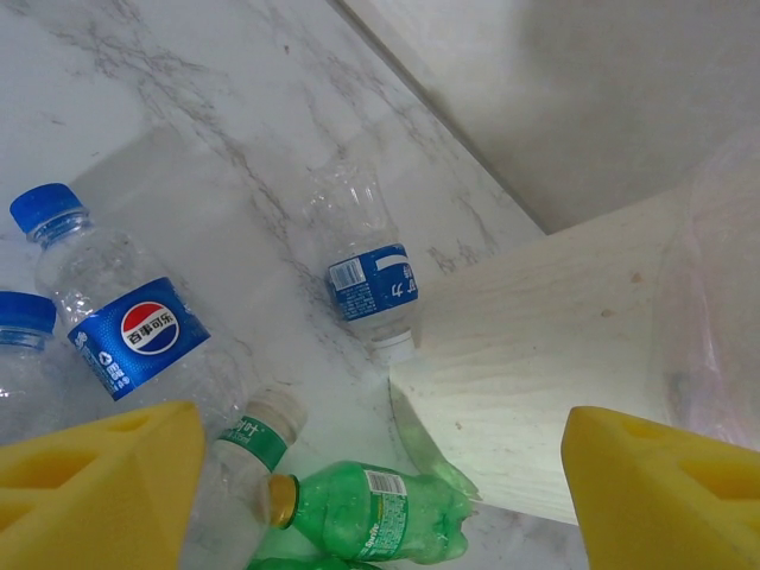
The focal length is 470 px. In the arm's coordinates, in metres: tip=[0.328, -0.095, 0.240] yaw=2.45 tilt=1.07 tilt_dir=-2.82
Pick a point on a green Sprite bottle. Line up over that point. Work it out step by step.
Green Sprite bottle: pixel (369, 514)
Spot straight below the gripper: (96, 428)
Gap right in the picture ≈ 0.152 m
Gap up in the picture ≈ -0.049 m
Picture right, in the arm's axes = (cos(yaw), sin(yaw)) = (cos(2.45), sin(2.45)) = (-0.770, 0.638)
Picture up, in the arm's axes = (-sin(yaw), cos(yaw)) = (-0.638, -0.770)
Move = gap right · picture right + gap up · picture up = 0.152 · (-0.770, 0.638) + (-0.049) · (-0.638, -0.770) = (-0.086, 0.135) m
Goal = tip + move = (0.328, -0.095) + (-0.086, 0.135) = (0.242, 0.040) m
Distance to move = √((-0.086)² + 0.135²) = 0.160 m
Lined up before moving (within 0.02 m)? 0.160 ≥ 0.02, so no
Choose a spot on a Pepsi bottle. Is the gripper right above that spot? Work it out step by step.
Pepsi bottle: pixel (125, 322)
Spot straight below the gripper: (96, 428)
Gap right in the picture ≈ -0.010 m, ignoring height (the point only appears right of the landing spot because of the viewpoint)
Gap up in the picture ≈ 0.049 m
Picture right, in the arm's axes = (cos(yaw), sin(yaw)) = (cos(2.45), sin(2.45)) = (-0.770, 0.638)
Picture up, in the arm's axes = (-sin(yaw), cos(yaw)) = (-0.638, -0.770)
Move = gap right · picture right + gap up · picture up = -0.010 · (-0.770, 0.638) + 0.049 · (-0.638, -0.770) = (-0.024, -0.044) m
Goal = tip + move = (0.328, -0.095) + (-0.024, -0.044) = (0.304, -0.139) m
Distance to move = √((-0.024)² + (-0.044)²) = 0.050 m
Lined up (within 0.02 m)? 0.050 ≥ 0.02, so no
